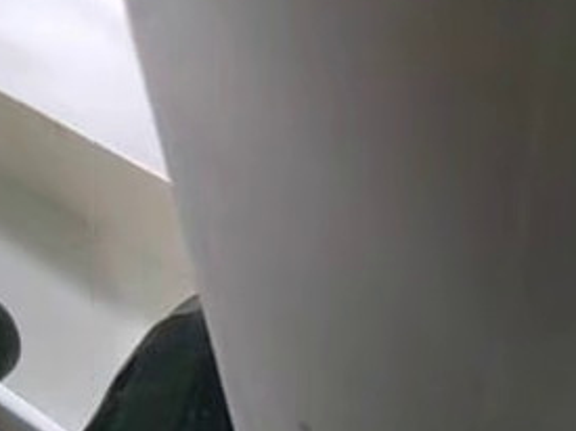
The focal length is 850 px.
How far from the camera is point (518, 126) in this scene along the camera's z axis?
0.142 feet

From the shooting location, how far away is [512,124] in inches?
1.70

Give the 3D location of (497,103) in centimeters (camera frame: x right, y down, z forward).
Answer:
(1.1, -0.6, 4.3)

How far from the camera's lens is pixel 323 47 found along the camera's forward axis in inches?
1.72

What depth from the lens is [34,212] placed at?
0.805 ft

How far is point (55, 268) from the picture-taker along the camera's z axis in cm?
23.4

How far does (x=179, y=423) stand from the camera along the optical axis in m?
0.064

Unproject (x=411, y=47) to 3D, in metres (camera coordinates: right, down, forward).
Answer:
(0.006, -0.009, 0.042)

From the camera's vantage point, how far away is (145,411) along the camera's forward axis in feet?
0.217

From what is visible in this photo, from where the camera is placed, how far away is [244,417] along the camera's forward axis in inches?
2.40

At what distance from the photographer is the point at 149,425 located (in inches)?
2.55

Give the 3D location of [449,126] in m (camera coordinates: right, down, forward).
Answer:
(0.008, -0.005, 0.044)
